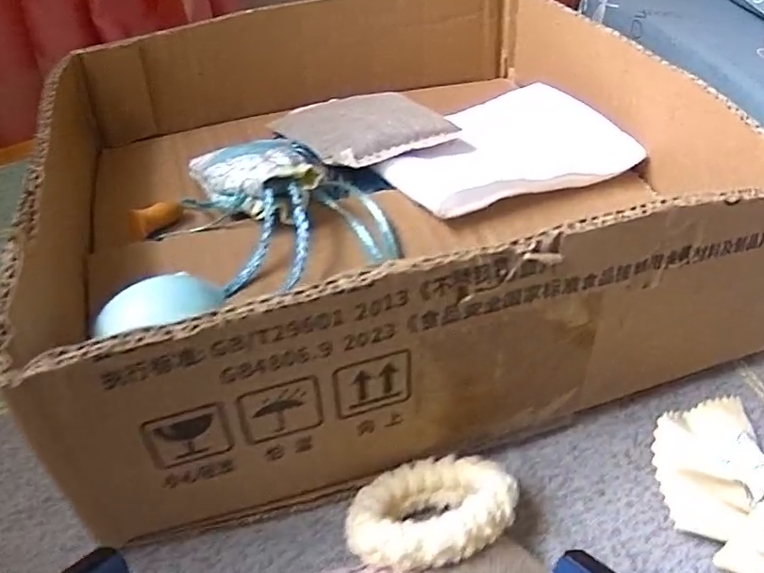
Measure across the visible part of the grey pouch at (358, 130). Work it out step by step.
Real size ≈ 6.9 cm
Edges: (295, 140), (446, 118)
Size in pixels = √((446 - 295)² + (140 - 118)²) = 153 px
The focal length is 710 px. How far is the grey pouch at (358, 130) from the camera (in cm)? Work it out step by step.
Depth = focal length · real size / size in pixels = 710 · 6.9 / 153 = 32.0 cm
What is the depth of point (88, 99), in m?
0.325
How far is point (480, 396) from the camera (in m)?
0.194
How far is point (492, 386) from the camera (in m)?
0.193
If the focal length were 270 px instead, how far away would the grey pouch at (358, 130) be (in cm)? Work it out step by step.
Depth = focal length · real size / size in pixels = 270 · 6.9 / 153 = 12.2 cm
